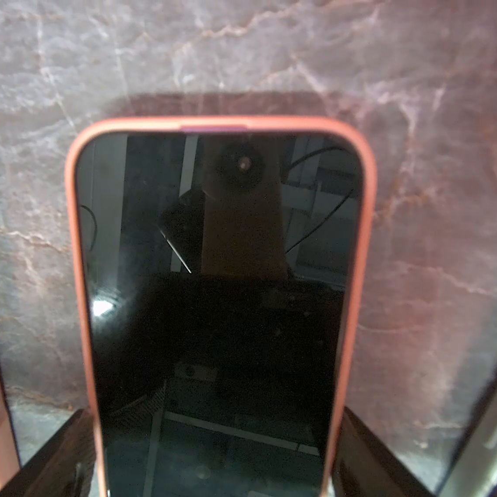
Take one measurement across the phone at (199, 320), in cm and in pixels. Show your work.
Real size ≈ 7.6 cm
Edge pixels: (80, 320), (356, 320)
Apparent size = 356 - 80 = 276 px
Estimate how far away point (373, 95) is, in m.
0.073
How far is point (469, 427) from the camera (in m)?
0.092
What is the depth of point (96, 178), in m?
0.078
